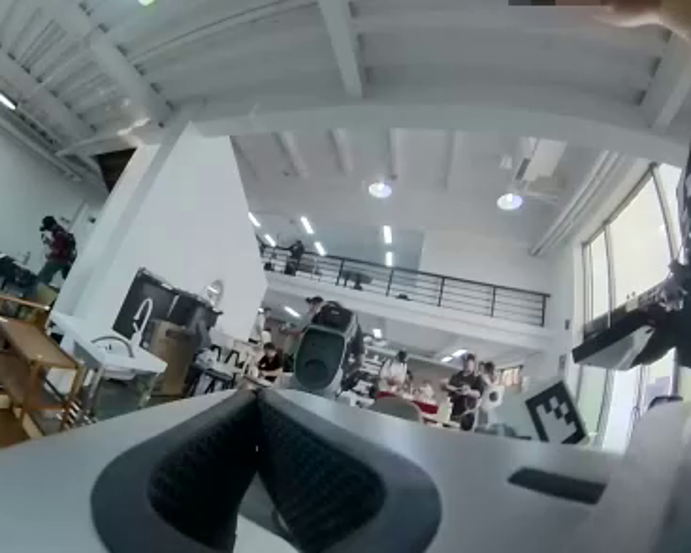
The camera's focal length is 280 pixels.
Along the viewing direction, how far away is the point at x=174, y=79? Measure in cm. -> Looks like 191.1 cm.
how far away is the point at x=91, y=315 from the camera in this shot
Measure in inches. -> Looks like 61.5 in.
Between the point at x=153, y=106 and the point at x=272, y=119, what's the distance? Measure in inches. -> About 53.7 in, straight-line.
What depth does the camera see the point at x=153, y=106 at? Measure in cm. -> 207.6 cm from the camera.
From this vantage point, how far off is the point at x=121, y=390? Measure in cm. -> Maybe 195.9 cm.
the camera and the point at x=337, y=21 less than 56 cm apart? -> No
